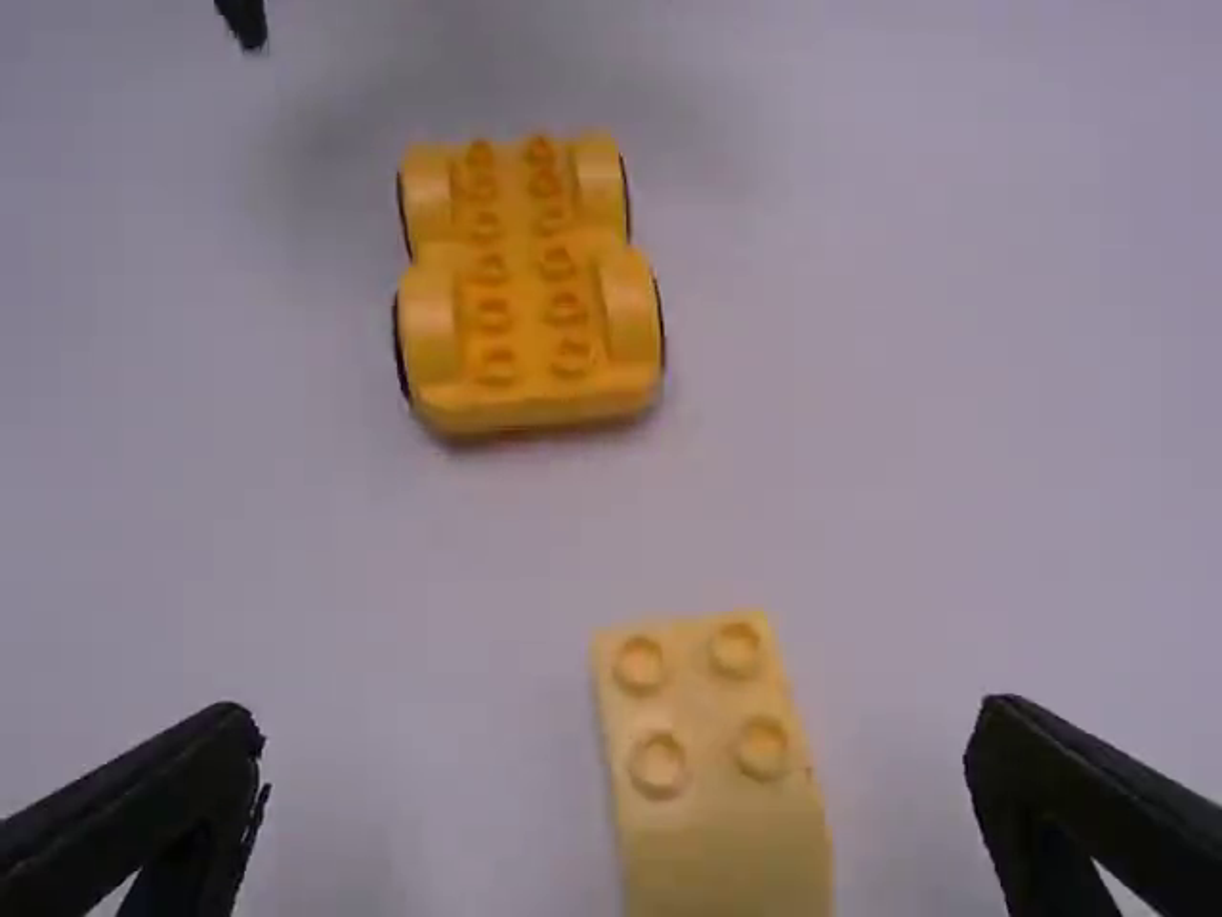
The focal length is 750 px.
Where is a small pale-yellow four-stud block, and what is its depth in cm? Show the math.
Location: (726, 841)
Endpoints: (610, 786), (811, 758)
Apparent size = √((811 − 610)² + (786 − 758)²) = 203 px
Physical size ≈ 3.1 cm
Distance = focal length × physical size / apparent size = 750 × 3.1 / 203 = 11.5 cm
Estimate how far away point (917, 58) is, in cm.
28.5
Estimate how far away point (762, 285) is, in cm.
21.1
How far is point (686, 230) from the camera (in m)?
0.23
